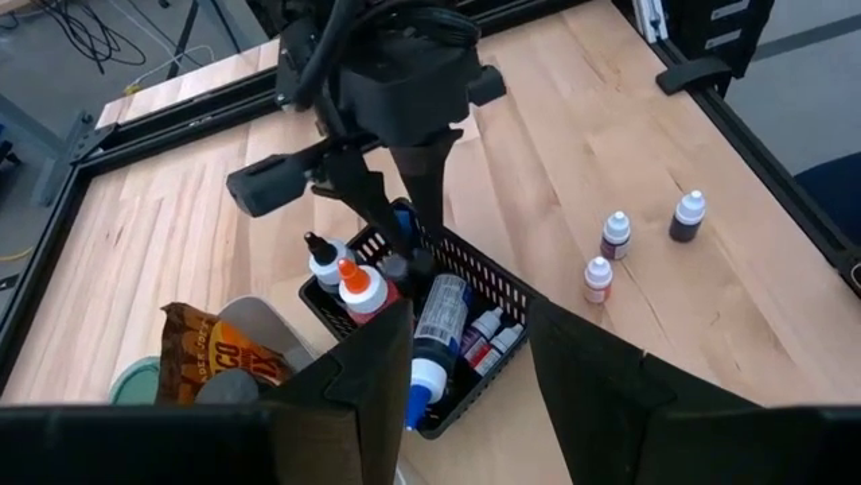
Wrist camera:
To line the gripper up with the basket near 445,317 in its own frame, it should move 0.3 cm to the left and 8.8 cm down.
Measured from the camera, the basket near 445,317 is 29.1 cm away.
